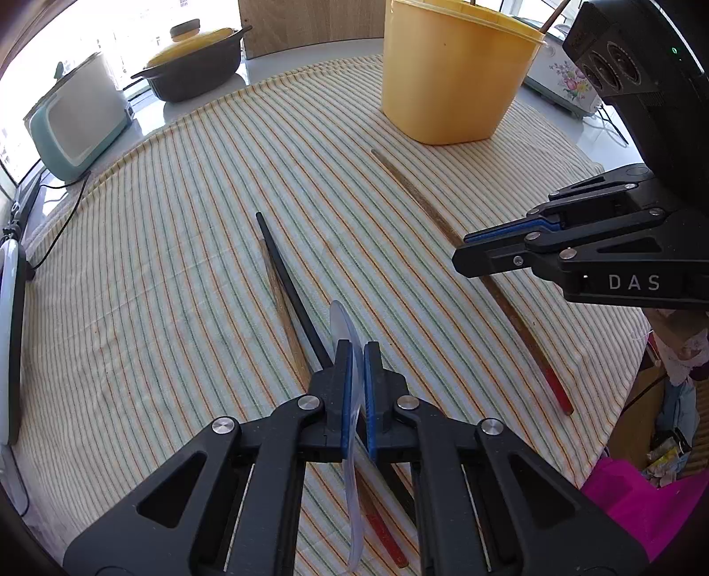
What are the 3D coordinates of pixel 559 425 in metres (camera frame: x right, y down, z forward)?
(0.138, 0.099, 0.126)

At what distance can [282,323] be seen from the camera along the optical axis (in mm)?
151

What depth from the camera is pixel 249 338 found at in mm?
146

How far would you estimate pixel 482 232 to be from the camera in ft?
0.46

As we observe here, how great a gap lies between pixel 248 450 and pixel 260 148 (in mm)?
234

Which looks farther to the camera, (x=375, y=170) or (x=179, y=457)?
(x=375, y=170)

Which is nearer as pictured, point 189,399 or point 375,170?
point 189,399

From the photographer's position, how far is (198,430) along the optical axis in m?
0.12

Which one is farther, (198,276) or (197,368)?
(198,276)

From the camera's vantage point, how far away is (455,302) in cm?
16.2

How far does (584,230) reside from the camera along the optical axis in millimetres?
78

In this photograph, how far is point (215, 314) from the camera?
0.15 meters

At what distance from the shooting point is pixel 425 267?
172mm

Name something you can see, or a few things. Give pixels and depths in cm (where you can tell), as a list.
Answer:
- flowered appliance (572, 84)
- clear plastic spoon (344, 319)
- yellow lid (190, 46)
- black chopstick (284, 270): 16.3 cm
- bucket (457, 75): 15.4 cm
- striped cloth (177, 222): 17.7 cm

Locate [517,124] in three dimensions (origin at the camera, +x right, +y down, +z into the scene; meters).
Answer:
(0.219, -0.209, 0.276)

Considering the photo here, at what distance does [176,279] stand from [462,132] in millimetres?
272

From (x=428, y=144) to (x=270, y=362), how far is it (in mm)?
225

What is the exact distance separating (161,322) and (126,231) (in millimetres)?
103
